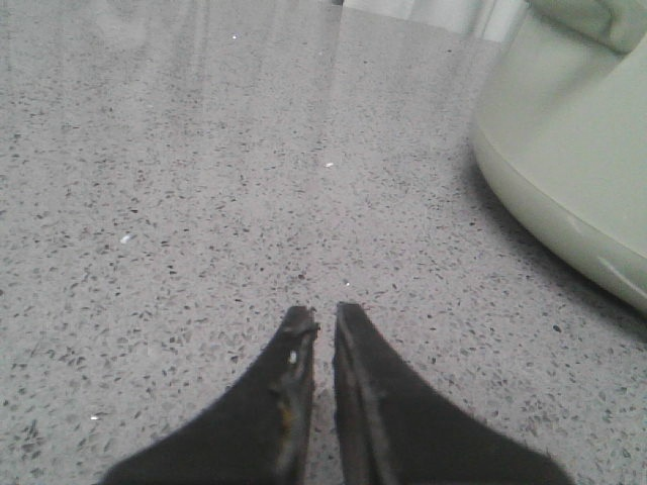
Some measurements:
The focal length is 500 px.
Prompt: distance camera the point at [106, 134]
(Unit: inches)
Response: 9.8 inches

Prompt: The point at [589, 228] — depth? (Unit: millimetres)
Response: 183 millimetres

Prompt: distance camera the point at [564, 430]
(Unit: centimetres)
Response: 16.2 centimetres

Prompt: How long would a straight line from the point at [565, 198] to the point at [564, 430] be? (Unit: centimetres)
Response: 8.2 centimetres

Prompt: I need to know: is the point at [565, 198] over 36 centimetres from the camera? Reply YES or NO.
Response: NO

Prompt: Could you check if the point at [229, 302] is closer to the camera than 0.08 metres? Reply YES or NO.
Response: NO

